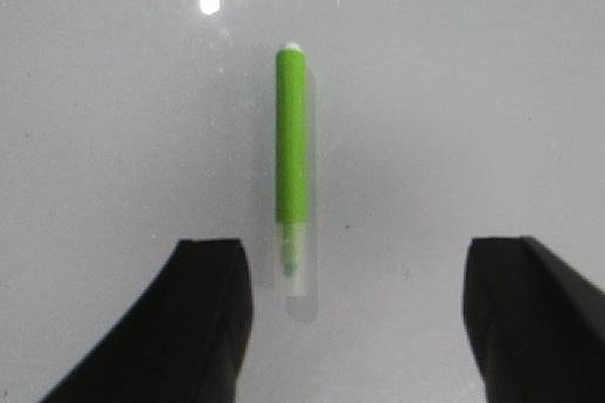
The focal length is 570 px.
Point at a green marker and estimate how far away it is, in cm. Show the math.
Position in the image: (291, 58)
Endpoints: (291, 43), (291, 277)
Size in the image = 277 - 43 = 234 px
True size: about 12.3 cm
Distance from the camera = focal length * true size / size in the image = 570 * 12.3 / 234 = 30.0 cm
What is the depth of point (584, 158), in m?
0.302
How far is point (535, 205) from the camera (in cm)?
29.6
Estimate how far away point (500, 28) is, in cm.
32.4
